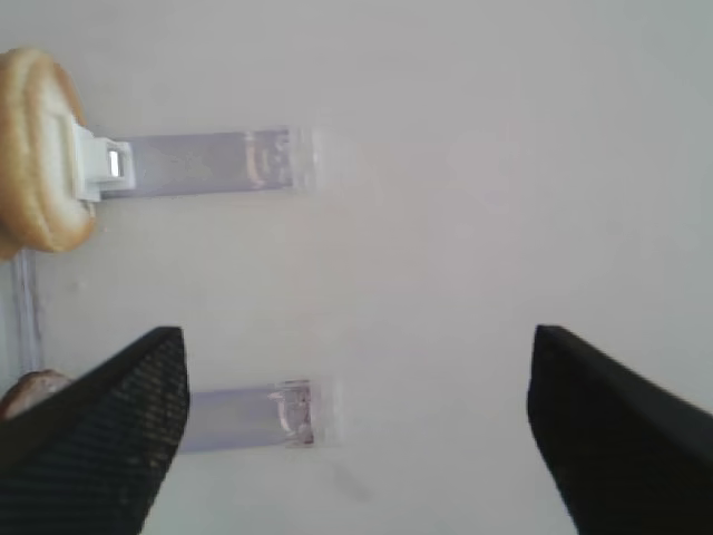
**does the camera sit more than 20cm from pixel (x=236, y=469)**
Yep.

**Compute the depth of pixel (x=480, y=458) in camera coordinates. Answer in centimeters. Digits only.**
32.9

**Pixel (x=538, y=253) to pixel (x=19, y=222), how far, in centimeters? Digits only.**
26.6

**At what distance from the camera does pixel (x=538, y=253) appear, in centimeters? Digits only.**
32.5

